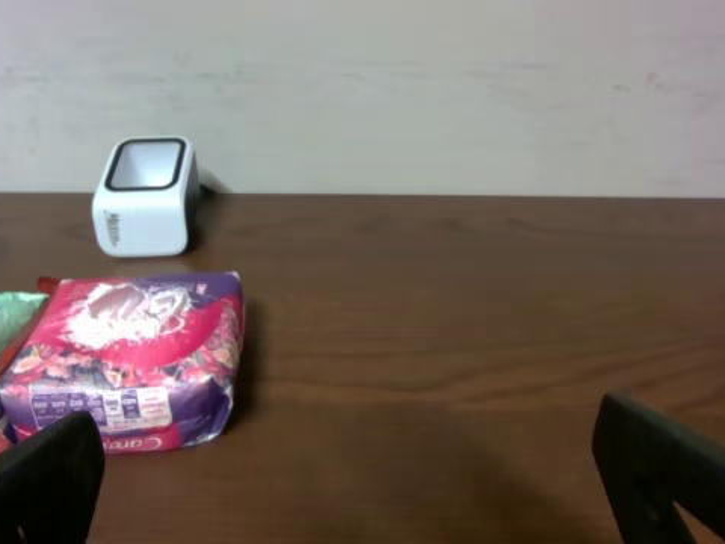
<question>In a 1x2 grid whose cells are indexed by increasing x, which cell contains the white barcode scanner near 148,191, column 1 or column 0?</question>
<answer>column 0</answer>
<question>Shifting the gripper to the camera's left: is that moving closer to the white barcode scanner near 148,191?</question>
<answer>yes</answer>
